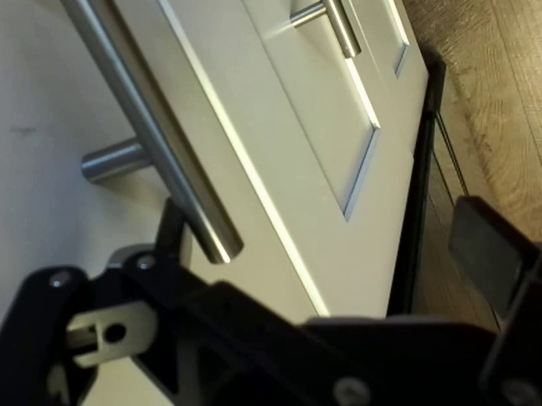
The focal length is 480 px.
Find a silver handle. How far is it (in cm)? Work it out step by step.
Position in the image: (112, 46)
Opposite edges: (118, 102), (156, 80)
Size in pixels = √((156 - 118)² + (102 - 80)²) = 44 px
Real size ≈ 1.2 cm
Distance = focal length · real size / size in pixels = 480 · 1.2 / 44 = 13.1 cm
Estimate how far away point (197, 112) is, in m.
0.219
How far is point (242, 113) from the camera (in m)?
0.252
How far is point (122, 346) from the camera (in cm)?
11.5
